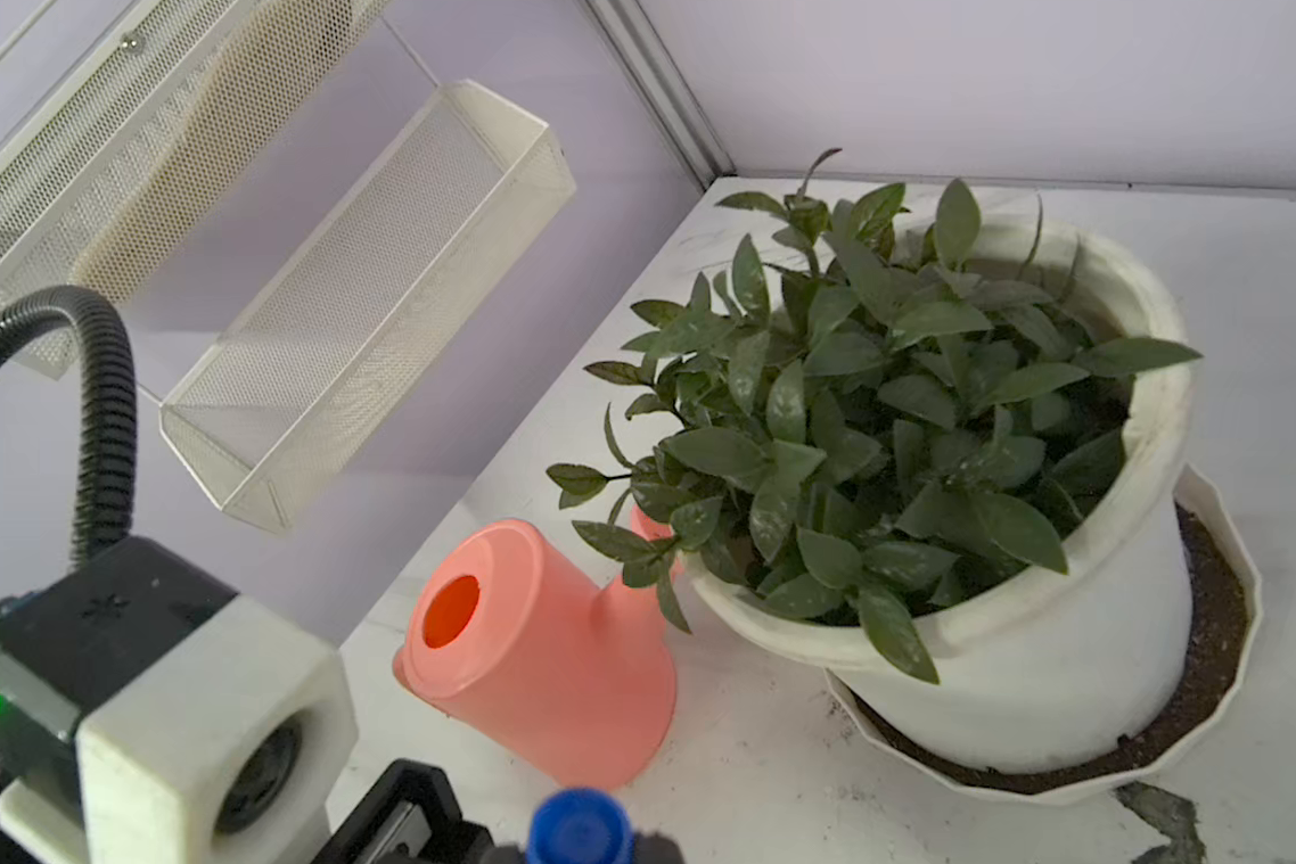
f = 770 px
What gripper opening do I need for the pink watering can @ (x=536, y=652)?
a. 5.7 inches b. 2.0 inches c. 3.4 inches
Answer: c
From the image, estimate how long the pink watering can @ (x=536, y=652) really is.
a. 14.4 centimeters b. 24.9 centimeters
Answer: a
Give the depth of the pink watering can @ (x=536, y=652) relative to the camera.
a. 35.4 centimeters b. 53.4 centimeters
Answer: a
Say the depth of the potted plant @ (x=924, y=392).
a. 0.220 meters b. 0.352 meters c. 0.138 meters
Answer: a
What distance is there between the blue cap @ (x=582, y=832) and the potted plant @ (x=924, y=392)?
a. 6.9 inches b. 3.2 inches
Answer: a
